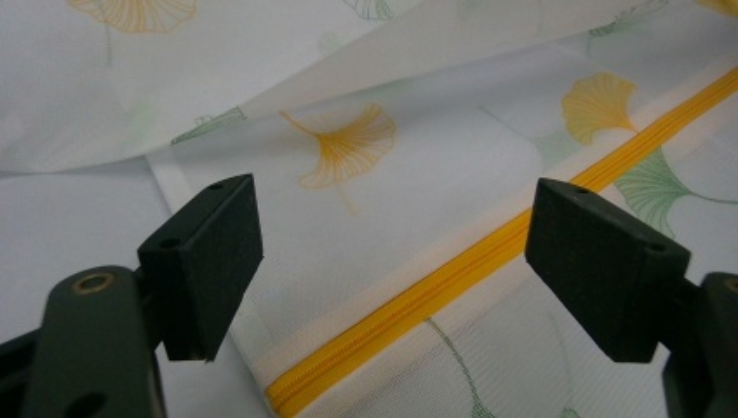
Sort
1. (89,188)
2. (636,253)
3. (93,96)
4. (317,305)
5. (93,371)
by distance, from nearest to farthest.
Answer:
(93,371) < (636,253) < (317,305) < (89,188) < (93,96)

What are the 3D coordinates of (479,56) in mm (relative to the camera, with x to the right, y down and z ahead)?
(59, -82, 203)

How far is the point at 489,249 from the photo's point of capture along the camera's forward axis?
0.144 m

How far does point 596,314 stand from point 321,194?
10.6cm

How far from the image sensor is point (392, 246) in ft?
0.472

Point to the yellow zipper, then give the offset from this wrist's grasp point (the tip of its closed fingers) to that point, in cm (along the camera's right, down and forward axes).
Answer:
(486,262), offset (3.4, 1.8, 3.0)

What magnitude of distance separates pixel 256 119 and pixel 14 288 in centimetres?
11.2

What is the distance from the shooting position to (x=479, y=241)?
0.480ft

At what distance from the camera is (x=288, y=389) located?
0.389ft

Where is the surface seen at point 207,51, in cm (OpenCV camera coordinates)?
(-8.8, -8.6, 20.4)

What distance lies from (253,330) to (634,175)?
16.8cm

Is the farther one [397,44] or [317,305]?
[397,44]

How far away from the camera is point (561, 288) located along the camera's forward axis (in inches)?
3.58

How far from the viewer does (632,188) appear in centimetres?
15.9

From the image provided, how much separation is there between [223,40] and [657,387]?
246 millimetres

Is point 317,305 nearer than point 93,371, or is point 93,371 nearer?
point 93,371

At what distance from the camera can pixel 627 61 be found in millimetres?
202

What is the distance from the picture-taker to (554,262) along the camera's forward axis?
0.093 m
